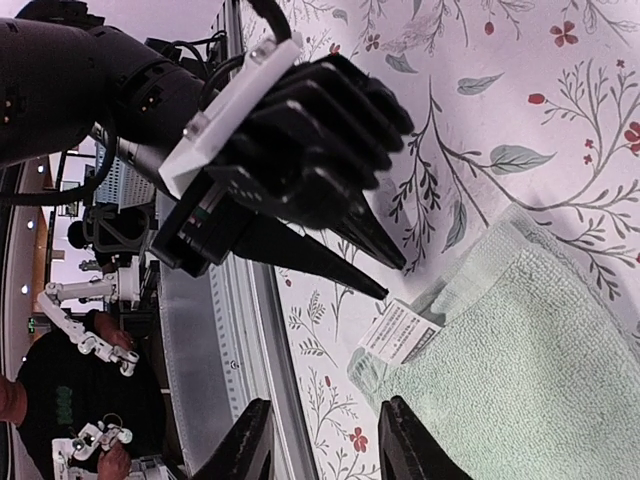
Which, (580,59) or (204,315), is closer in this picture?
(580,59)

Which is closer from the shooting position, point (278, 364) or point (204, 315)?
point (278, 364)

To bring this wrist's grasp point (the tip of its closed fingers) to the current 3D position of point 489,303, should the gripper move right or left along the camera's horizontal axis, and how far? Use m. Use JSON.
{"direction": "right", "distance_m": 0.066}

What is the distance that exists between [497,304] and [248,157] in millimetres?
109

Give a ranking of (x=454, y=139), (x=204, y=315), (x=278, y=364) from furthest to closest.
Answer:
(x=204, y=315) > (x=278, y=364) > (x=454, y=139)

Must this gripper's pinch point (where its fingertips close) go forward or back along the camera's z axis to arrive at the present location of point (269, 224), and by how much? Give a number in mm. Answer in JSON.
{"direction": "forward", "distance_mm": 41}

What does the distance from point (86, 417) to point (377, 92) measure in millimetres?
1067

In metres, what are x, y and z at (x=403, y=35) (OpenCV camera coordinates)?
(0.052, -0.128, 0.186)

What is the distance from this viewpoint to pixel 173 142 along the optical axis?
132 mm

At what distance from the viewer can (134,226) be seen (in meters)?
2.333

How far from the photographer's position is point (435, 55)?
0.549ft

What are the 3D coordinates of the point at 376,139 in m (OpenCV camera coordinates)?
(0.011, -0.019, 0.064)

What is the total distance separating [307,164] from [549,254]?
102 mm

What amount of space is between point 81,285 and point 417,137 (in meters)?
0.976

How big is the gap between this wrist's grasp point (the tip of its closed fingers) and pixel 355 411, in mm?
132

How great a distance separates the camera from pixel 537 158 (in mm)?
124

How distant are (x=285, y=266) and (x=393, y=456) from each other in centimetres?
8.6

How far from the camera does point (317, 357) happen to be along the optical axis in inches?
9.61

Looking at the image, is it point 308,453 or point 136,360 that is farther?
point 136,360

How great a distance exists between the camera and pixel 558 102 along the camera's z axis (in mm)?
114

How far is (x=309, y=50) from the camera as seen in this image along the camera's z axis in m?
0.272

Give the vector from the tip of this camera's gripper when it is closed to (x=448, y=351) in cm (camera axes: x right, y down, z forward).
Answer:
(5.5, -0.2, 4.5)

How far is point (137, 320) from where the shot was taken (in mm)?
1018

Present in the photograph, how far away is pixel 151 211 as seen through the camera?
898 mm

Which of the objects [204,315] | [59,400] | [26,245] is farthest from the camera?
[26,245]

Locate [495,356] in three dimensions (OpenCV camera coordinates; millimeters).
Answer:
(71, 49, 122)

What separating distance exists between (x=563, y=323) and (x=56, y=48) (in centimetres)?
21.0
